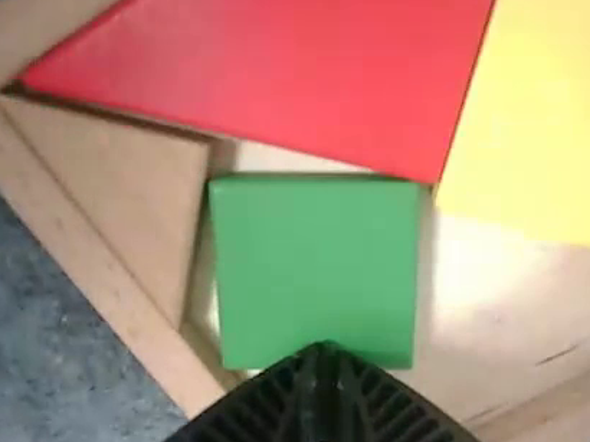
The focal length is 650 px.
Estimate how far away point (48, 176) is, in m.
0.11
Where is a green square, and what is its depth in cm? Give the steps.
Pixel: (315, 252)
Edge pixels: (216, 272), (416, 272)
Apparent size = 416 - 216 = 200 px
Actual size ~ 3.5 cm
Depth = focal length * actual size / apparent size = 650 * 3.5 / 200 = 11.4 cm
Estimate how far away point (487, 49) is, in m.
0.10
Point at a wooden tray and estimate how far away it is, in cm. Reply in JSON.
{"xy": [550, 343], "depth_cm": 12.9}
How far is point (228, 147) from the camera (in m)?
0.11
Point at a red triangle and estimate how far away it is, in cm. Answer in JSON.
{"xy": [323, 36], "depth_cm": 10.0}
